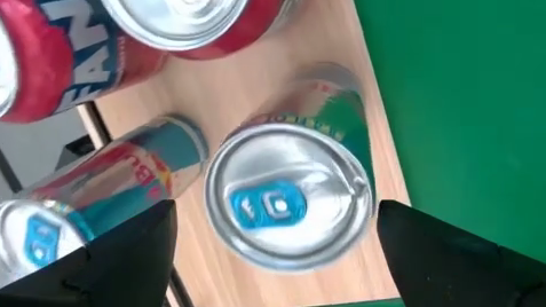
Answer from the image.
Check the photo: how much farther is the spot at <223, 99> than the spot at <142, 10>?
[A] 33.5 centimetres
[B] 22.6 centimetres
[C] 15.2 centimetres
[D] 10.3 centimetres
[C]

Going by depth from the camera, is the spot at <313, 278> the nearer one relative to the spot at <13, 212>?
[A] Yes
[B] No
[B]

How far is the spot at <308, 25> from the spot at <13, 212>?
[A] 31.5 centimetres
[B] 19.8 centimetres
[B]

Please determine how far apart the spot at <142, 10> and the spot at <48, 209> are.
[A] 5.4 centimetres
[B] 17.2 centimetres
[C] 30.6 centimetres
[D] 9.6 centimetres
[D]

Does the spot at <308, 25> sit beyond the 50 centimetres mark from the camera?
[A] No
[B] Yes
[A]

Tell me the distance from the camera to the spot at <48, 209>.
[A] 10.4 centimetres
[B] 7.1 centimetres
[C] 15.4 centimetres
[C]

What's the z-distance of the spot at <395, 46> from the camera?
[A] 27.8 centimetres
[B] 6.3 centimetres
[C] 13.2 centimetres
[A]

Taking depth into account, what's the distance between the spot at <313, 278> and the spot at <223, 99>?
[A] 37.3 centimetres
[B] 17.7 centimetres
[B]

